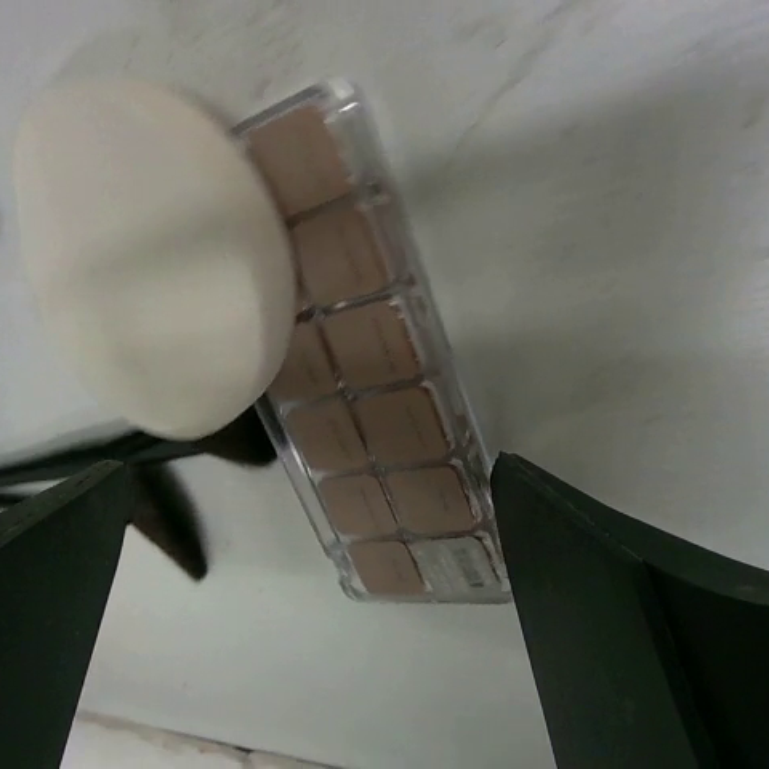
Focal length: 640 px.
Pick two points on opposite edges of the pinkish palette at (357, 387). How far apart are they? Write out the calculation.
Physical span ≈ 12.7 cm
Opposite edges: (264, 113), (430, 600)
Apparent span = √((430 − 264)² + (600 − 113)²) = 515 px
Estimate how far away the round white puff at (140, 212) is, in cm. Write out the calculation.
Physical span ≈ 8.5 cm
Opposite edges: (91, 78), (218, 427)
Apparent span = √((218 − 91)² + (427 − 78)²) = 371 px
Depth = focal length × physical span / apparent span = 640 × 8.5 / 371 = 14.7 cm
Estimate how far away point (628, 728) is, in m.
0.082
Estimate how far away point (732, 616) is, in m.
0.060
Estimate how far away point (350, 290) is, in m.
0.137
